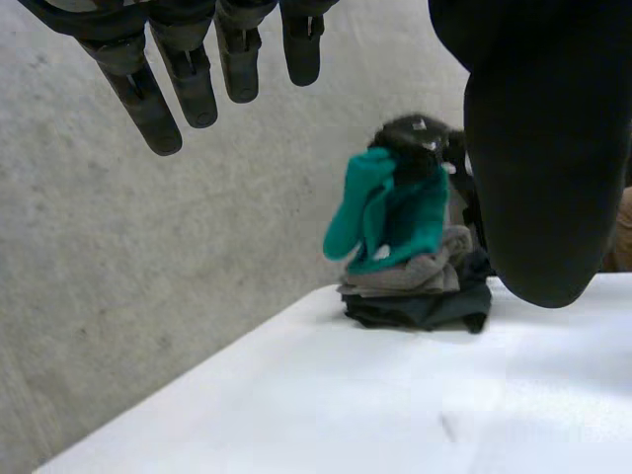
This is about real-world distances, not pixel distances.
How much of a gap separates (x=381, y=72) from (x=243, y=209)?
0.829 meters

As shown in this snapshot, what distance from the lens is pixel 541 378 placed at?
1.378ft

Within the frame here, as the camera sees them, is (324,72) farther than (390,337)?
Yes

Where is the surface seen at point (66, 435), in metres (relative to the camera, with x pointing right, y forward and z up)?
(-0.376, 0.577, -0.294)

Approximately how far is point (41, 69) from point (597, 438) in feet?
2.766

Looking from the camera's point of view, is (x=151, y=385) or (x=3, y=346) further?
(x=151, y=385)

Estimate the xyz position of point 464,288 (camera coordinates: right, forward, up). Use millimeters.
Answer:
(236, 618, -77)

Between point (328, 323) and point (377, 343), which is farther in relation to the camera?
point (328, 323)

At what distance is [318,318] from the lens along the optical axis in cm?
79.3

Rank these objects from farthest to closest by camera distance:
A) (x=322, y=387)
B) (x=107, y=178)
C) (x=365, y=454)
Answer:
(x=107, y=178) → (x=322, y=387) → (x=365, y=454)

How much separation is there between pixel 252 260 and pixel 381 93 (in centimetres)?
83.0

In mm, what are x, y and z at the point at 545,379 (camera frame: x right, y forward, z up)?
(248, 416, -151)

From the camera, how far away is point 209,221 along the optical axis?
31.49 inches

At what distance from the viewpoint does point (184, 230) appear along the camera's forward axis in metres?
0.754

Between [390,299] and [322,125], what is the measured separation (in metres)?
0.637

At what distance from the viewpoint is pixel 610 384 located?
0.383 metres

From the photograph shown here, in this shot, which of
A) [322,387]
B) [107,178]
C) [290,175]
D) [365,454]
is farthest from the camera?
[290,175]

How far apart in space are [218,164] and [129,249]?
0.862ft

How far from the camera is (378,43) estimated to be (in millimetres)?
1377

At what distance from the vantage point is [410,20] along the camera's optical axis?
1590 mm

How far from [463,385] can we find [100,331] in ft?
1.812

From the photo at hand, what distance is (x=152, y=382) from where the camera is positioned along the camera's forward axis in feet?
2.229

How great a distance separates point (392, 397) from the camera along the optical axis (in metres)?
0.463
